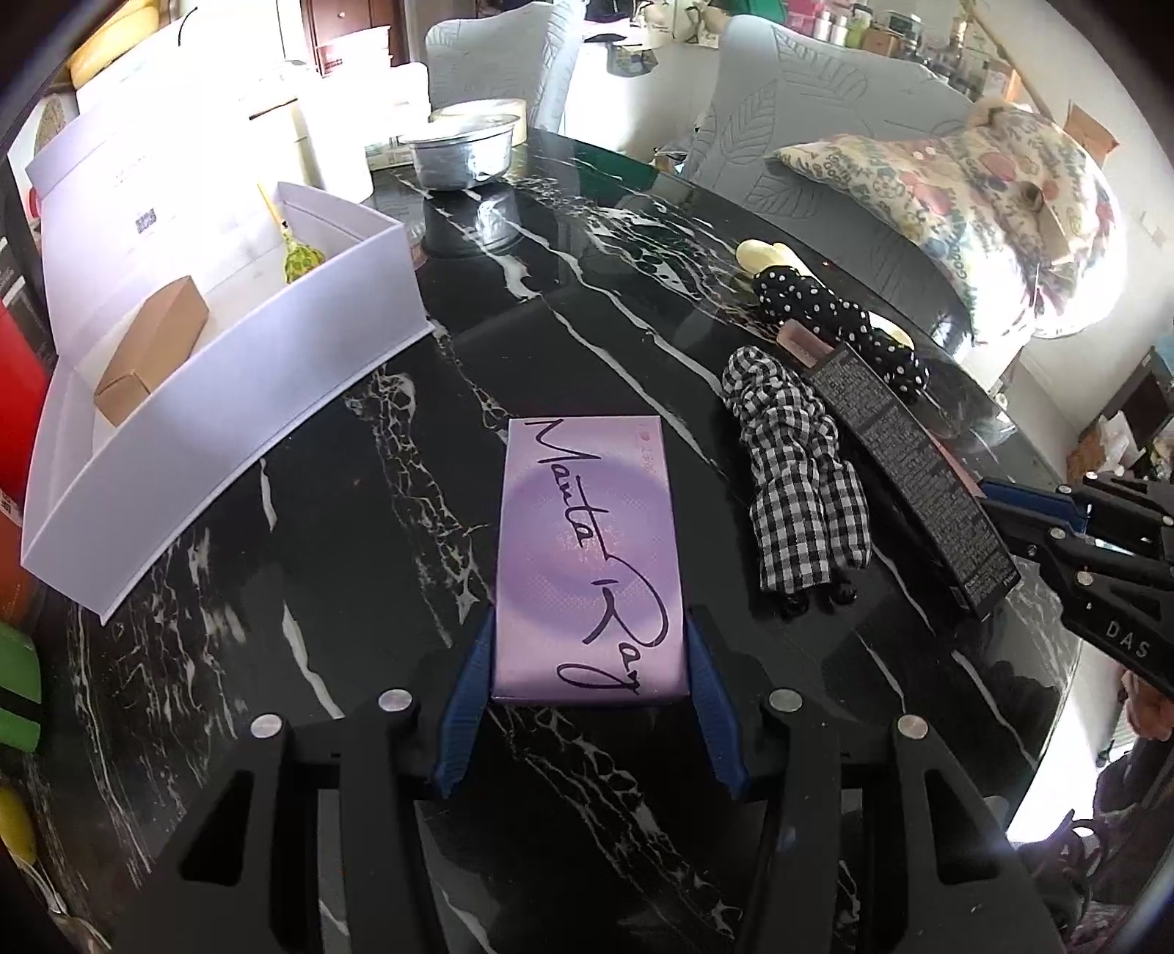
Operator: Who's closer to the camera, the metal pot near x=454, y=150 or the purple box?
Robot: the purple box
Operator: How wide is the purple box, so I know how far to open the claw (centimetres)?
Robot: roughly 4.9 cm
